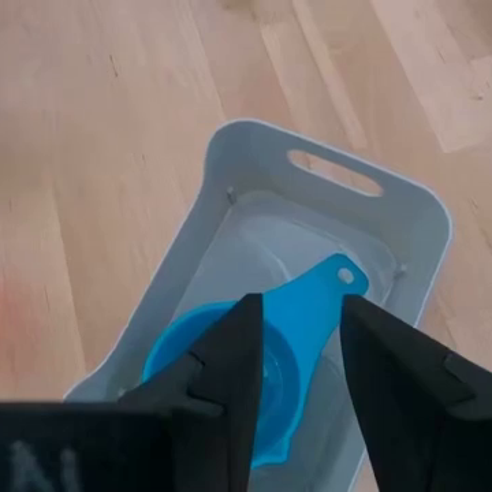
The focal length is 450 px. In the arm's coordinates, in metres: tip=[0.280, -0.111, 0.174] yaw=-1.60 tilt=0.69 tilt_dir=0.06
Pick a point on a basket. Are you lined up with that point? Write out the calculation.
Basket: pixel (397, 205)
Where the gripper would land if it went straight down: (295, 362)
Error right in the image ≈ 0.061 m
Error up in the image ≈ 0.086 m
Image right, in the arm's axes = (cos(yaw), sin(yaw)) = (cos(-1.60), sin(-1.60)) = (-0.029, -1.000)
Image up, in the arm's axes = (-sin(yaw), cos(yaw)) = (1.000, -0.029)
Move = error right × image right + error up × image up = 0.061 × (-0.029, -1.000) + 0.086 × (1.000, -0.029) = (0.084, -0.063) m
Goal = tip + move = (0.280, -0.111) + (0.084, -0.063) = (0.364, -0.174) m
Length of the move = √(0.084² + (-0.063)²) = 0.105 m
Lined up (within 0.02 m)? 0.105 ≥ 0.02, so no
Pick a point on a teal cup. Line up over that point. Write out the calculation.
Teal cup: pixel (280, 347)
Where the gripper would land if it went straight down: (295, 362)
Error right in the image ≈ -0.007 m
Error up in the image ≈ 0.008 m
Image right, in the arm's axes = (cos(yaw), sin(yaw)) = (cos(-1.60), sin(-1.60)) = (-0.029, -1.000)
Image up, in the arm's axes = (-sin(yaw), cos(yaw)) = (1.000, -0.029)
Move = error right × image right + error up × image up = -0.007 × (-0.029, -1.000) + 0.008 × (1.000, -0.029) = (0.008, 0.007) m
Goal = tip + move = (0.280, -0.111) + (0.008, 0.007) = (0.288, -0.104) m
Length of the move = √(0.008² + 0.007²) = 0.011 m
Lined up to begin with (within 0.02 m)? 0.011 < 0.02, so yes
